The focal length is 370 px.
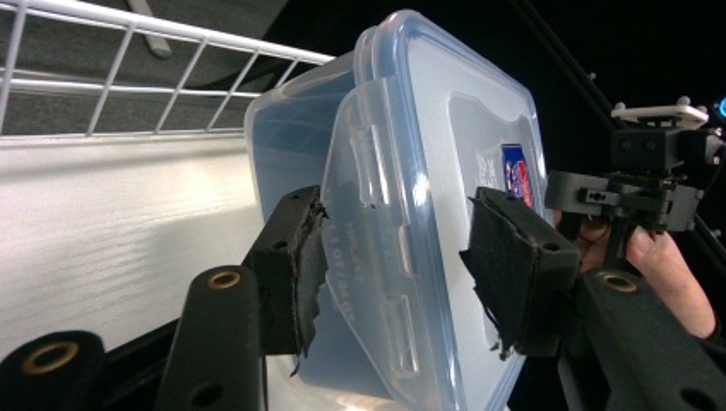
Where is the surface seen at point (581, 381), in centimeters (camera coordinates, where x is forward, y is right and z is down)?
(6.3, 3.7, 3.0)

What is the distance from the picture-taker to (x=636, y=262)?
0.858 ft

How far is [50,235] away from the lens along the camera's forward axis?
0.280 metres

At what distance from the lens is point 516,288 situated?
3.09 inches

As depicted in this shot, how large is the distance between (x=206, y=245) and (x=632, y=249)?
0.354 metres

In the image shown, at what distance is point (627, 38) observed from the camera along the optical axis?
36.80 inches

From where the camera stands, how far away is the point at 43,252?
0.270 m

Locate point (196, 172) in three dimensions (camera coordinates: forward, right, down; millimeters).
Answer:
(404, -182, -37)

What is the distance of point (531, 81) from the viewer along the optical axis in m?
1.020

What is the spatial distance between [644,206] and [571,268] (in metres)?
0.209

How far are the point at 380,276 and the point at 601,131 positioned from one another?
1058mm

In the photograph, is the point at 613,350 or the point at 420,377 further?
the point at 420,377

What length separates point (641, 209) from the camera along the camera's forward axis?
0.778 feet

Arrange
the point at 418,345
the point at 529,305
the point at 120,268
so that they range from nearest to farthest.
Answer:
the point at 529,305
the point at 418,345
the point at 120,268

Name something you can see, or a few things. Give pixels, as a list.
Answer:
- container (428,172)

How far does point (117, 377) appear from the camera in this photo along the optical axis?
58 millimetres

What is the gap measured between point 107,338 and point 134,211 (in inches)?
4.63

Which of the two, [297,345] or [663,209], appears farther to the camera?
[663,209]
